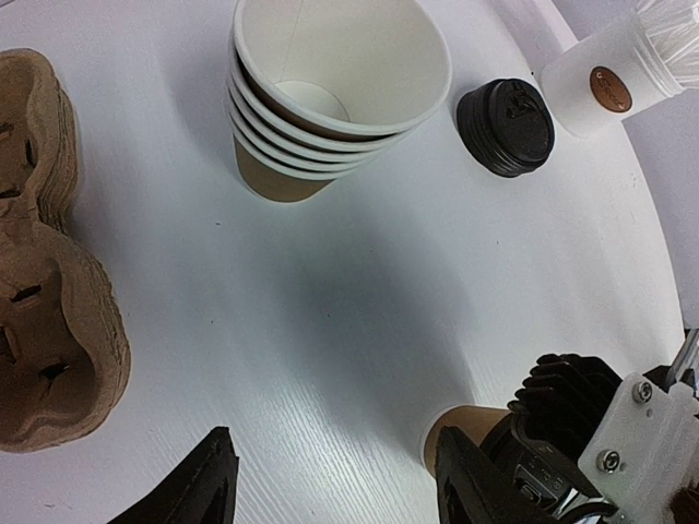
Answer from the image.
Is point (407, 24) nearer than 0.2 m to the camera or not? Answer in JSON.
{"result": true}

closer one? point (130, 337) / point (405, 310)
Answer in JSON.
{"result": "point (130, 337)"}

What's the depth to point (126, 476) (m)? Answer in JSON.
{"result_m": 0.190}

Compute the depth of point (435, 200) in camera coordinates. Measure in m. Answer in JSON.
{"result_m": 0.290}

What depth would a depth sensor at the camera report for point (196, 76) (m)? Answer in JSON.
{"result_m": 0.246}

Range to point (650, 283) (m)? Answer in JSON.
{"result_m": 0.390}

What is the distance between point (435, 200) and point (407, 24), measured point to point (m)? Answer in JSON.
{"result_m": 0.165}

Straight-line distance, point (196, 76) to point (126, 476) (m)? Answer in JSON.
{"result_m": 0.292}

